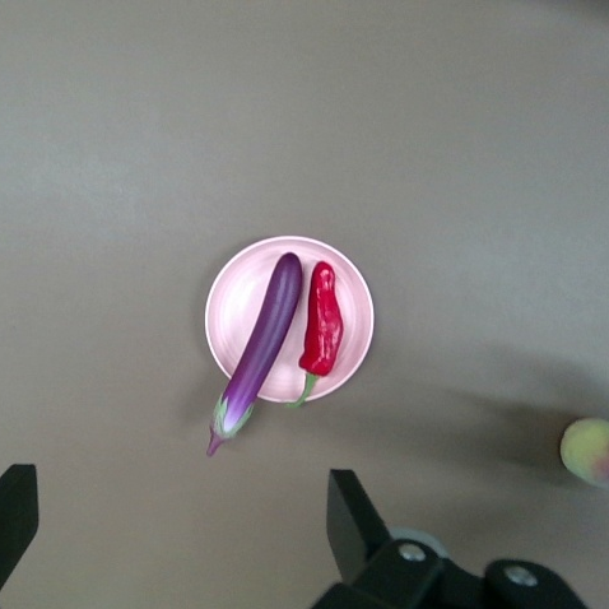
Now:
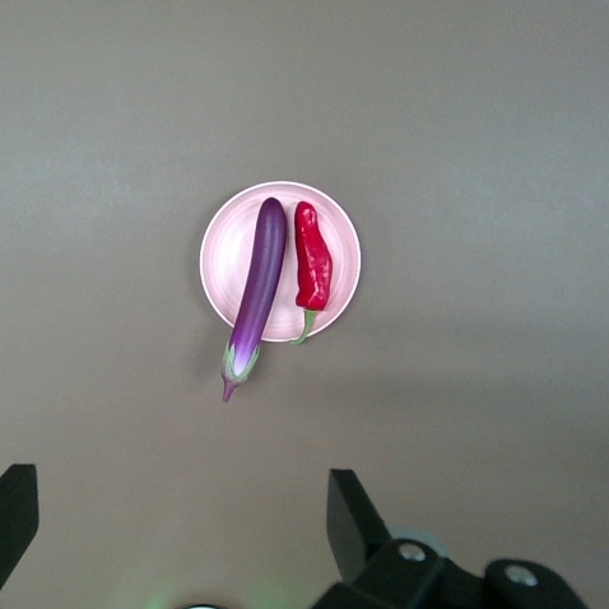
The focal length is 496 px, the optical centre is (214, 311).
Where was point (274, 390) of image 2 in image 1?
[262, 448]
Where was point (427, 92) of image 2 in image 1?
[467, 169]
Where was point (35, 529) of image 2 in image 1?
on the gripper
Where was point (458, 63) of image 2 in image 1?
[503, 144]
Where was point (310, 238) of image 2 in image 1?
[324, 301]
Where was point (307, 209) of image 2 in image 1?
[326, 270]
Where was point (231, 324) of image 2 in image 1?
[228, 375]
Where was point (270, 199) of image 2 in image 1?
[289, 254]
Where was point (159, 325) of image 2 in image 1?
[154, 362]
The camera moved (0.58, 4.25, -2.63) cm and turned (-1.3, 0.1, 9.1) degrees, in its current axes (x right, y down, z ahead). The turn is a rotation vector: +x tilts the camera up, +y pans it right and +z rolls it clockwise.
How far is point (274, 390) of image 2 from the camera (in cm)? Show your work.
In image 1: (262, 448)
Lens distortion: small
Without the rotation = (262, 448) rotated by (1.3, -0.1, -9.1) degrees = (281, 427)
Parallax in y = 427 − 390 = 37 px
Pixels from centre = 427 − 311 = 116 px
Depth = (focal length × move down − pixels from centre × move ahead) / parallax = (496 × 4.25 − 116 × (-2.63)) / 37 = (2108 − (-305.08)) / 37 = 2413.08 / 37 = 65.2 cm
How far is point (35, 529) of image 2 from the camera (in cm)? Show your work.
In image 1: it moves with the camera, so can't triangulate
Depth ≈ 14.9 cm
